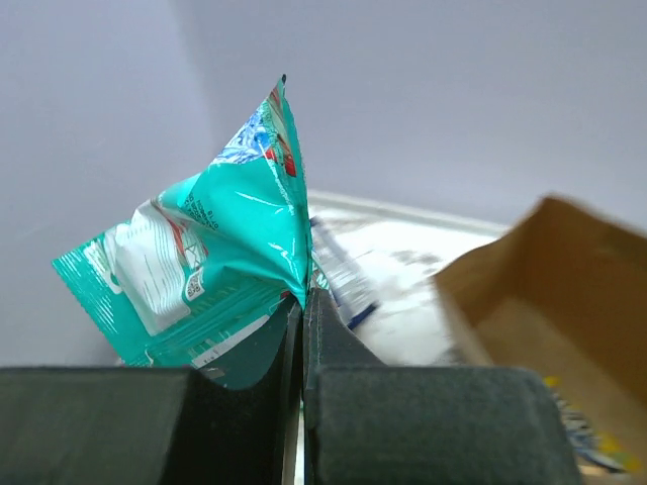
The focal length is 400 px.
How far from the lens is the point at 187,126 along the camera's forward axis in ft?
2.142

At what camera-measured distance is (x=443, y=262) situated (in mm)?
669

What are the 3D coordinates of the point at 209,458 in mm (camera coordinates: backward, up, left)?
(-37, -20, 11)

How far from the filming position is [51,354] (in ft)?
1.452

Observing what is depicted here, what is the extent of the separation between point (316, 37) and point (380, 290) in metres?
0.387

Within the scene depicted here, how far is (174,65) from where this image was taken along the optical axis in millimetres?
588

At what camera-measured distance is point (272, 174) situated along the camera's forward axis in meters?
0.137

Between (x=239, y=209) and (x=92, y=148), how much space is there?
15.95 inches

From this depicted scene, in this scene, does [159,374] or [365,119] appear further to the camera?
[365,119]

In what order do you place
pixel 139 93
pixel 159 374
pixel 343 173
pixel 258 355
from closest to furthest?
pixel 159 374 → pixel 258 355 → pixel 139 93 → pixel 343 173

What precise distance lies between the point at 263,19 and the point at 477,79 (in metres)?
0.317

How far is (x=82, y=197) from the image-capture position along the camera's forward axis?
449 millimetres

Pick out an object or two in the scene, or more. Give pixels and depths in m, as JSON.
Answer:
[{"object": "crumpled teal snack packet", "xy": [212, 253], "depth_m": 0.160}]

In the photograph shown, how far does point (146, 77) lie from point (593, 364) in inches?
27.69

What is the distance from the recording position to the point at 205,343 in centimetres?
17.1

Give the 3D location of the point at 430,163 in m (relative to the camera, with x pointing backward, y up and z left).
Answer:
(-0.683, 0.146, -0.177)

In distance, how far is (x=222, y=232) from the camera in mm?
149

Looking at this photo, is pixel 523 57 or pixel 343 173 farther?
pixel 343 173
